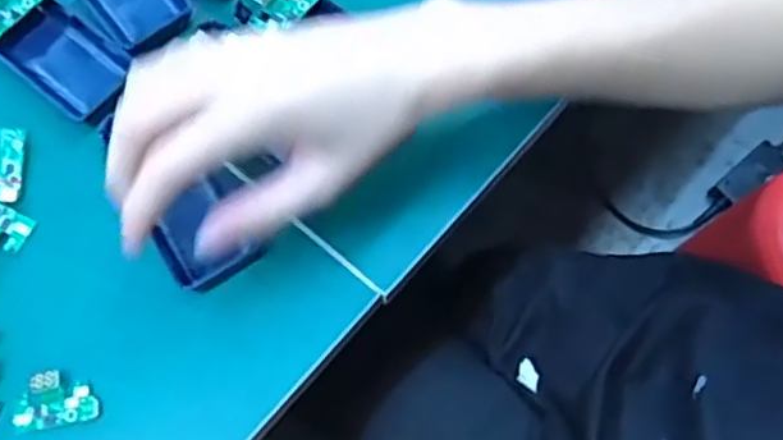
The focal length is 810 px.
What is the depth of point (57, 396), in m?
0.383
